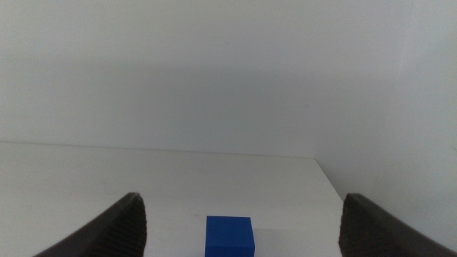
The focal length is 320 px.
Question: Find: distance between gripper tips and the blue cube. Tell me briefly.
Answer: About 9.3 in straight-line.

